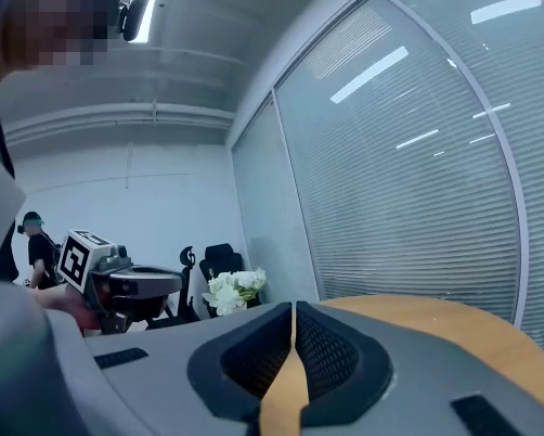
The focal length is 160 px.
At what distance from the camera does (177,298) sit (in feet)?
5.604

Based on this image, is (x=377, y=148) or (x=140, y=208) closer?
(x=377, y=148)

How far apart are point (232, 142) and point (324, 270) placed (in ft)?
6.320

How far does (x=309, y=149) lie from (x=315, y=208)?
39.5cm

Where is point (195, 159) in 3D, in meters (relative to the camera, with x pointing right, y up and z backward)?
(-1.058, 0.792, -2.132)

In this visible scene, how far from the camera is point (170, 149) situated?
200.9 centimetres

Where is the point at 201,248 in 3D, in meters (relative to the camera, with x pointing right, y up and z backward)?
(-0.880, -0.374, -1.956)

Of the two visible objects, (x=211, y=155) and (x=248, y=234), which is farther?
(x=211, y=155)

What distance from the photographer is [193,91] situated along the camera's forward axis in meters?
2.011

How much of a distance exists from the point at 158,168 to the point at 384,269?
8.260 feet

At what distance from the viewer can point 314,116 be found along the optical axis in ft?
3.059

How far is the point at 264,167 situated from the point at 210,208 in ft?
3.294

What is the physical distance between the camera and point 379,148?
2.048 ft

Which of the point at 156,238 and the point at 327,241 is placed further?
the point at 156,238

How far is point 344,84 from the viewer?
0.713 meters

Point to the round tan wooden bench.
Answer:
(471,331)

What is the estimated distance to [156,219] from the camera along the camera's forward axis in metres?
1.796

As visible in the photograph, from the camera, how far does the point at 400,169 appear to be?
1.830ft
